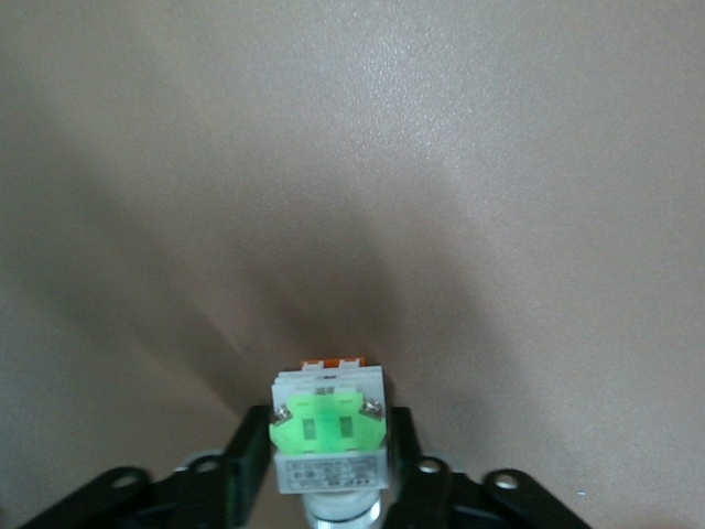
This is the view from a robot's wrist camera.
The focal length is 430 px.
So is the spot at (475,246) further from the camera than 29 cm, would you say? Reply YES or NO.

NO

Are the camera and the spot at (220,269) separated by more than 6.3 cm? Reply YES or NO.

YES

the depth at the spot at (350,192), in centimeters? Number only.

14.4

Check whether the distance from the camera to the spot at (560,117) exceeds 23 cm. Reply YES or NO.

NO

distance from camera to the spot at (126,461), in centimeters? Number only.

17.1

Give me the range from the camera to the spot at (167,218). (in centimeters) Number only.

14.9

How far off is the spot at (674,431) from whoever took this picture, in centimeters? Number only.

15.6

